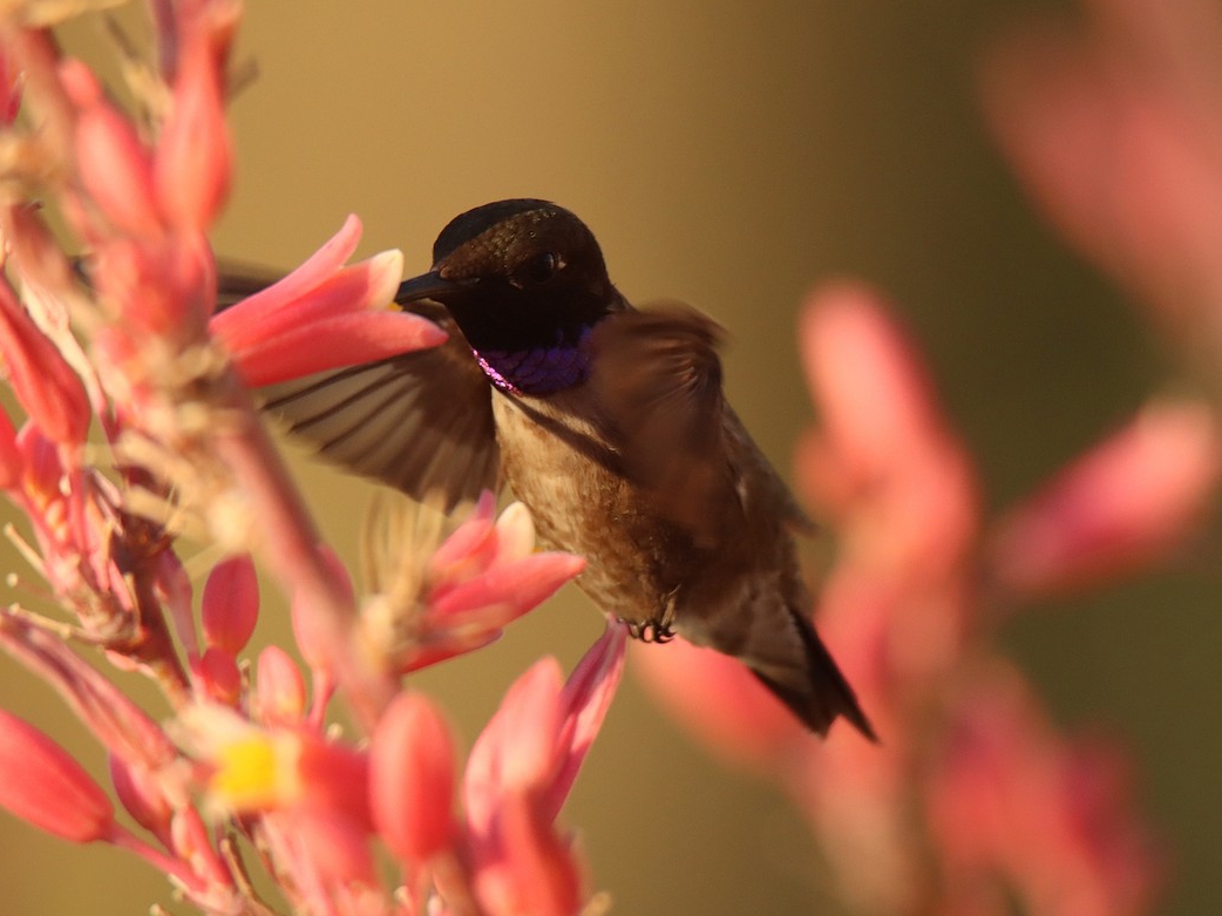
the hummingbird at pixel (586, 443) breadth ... 2.6 cm
